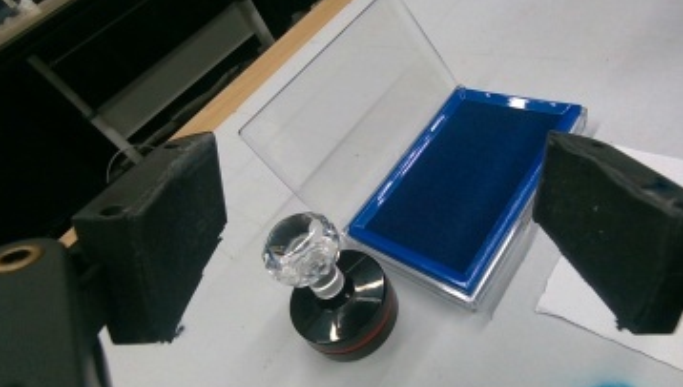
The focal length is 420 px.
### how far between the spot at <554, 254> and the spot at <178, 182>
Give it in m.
0.184 meters

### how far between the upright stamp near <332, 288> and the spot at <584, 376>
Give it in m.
0.112 meters

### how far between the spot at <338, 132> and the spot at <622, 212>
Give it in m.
0.186 meters

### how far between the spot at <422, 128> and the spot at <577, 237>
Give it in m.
0.200 meters

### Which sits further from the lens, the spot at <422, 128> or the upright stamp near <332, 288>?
The spot at <422, 128>

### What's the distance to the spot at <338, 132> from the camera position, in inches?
9.8 inches

